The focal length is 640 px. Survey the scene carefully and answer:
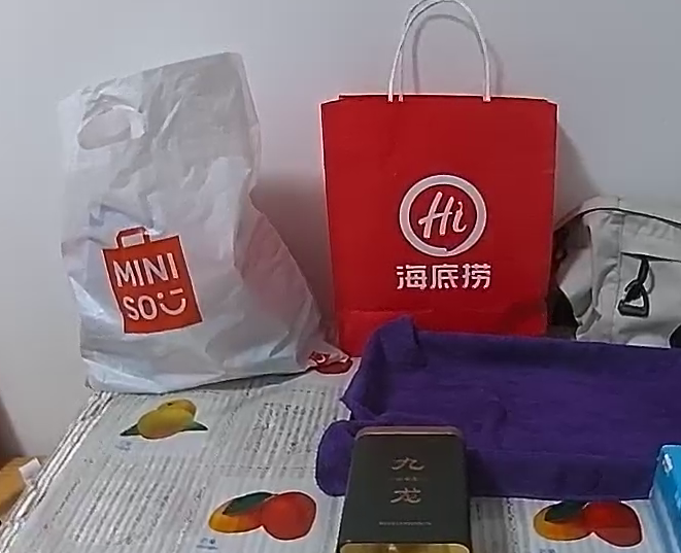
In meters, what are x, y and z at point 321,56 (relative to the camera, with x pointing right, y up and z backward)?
(-0.027, 0.257, -0.701)

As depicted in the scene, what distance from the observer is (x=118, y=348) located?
0.621 meters

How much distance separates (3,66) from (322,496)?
67.6cm

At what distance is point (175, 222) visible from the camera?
556mm

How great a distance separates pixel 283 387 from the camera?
0.631 meters

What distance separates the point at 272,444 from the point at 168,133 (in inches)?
11.42

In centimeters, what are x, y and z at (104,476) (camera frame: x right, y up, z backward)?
(-21.3, -16.3, -51.4)

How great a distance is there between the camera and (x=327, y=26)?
27.18 inches

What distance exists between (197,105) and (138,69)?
24.1cm

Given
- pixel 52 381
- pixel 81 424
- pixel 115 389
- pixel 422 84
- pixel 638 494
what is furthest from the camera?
pixel 52 381

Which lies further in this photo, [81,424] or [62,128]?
[81,424]

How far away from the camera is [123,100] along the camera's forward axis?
51.5 centimetres

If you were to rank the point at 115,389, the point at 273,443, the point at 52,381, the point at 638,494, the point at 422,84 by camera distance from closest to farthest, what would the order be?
1. the point at 638,494
2. the point at 273,443
3. the point at 115,389
4. the point at 422,84
5. the point at 52,381

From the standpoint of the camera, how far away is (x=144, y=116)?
1.709 ft

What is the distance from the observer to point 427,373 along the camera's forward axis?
2.073 feet

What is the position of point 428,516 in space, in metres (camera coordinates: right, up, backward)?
(0.051, -0.141, -0.351)

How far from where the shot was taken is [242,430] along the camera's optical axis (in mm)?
565

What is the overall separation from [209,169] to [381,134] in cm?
16.7

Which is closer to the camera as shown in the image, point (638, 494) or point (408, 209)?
point (638, 494)

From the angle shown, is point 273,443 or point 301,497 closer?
point 301,497

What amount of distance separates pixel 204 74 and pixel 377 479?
0.366 metres

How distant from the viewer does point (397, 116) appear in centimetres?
60.3

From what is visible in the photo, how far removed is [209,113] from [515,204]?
306 millimetres
